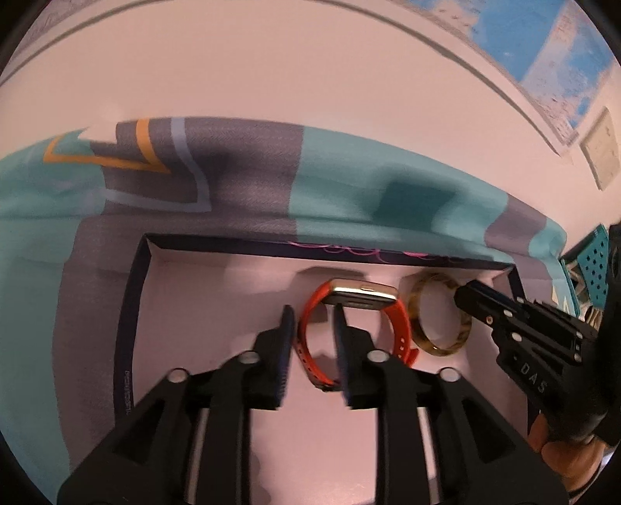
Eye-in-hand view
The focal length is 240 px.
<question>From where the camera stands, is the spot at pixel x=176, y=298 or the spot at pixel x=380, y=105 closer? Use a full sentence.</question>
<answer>In the depth comparison of the spot at pixel x=176, y=298 and the spot at pixel x=380, y=105, the closer one is the spot at pixel x=176, y=298.</answer>
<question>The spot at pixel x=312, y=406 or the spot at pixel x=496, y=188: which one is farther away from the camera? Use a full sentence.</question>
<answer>Comparing the spot at pixel x=496, y=188 and the spot at pixel x=312, y=406, the more distant object is the spot at pixel x=496, y=188.</answer>
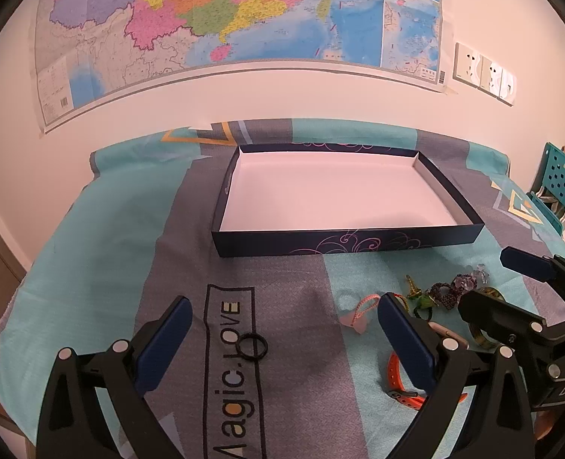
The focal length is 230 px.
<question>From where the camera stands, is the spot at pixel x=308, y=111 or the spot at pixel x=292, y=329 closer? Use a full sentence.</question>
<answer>In the depth comparison of the spot at pixel x=308, y=111 and the spot at pixel x=292, y=329, the closer one is the spot at pixel x=292, y=329.</answer>
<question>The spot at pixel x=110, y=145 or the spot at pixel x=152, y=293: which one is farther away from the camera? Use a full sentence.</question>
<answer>Comparing the spot at pixel x=152, y=293 and the spot at pixel x=110, y=145, the more distant object is the spot at pixel x=110, y=145.</answer>
